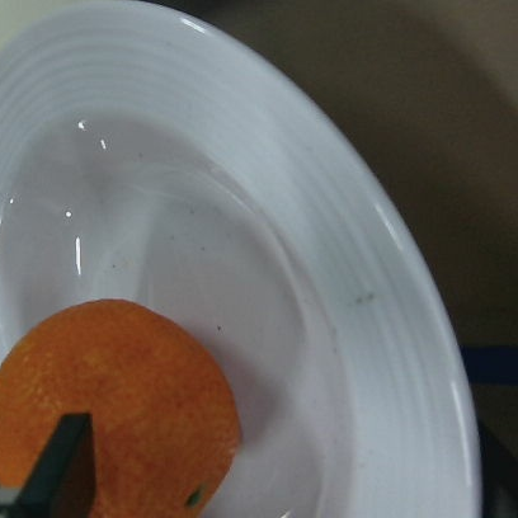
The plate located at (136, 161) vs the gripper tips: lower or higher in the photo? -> higher
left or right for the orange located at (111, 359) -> left
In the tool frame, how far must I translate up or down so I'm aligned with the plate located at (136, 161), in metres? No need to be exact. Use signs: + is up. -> 0.07
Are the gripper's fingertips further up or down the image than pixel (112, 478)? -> up
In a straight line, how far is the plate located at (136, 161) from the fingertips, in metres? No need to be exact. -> 0.09
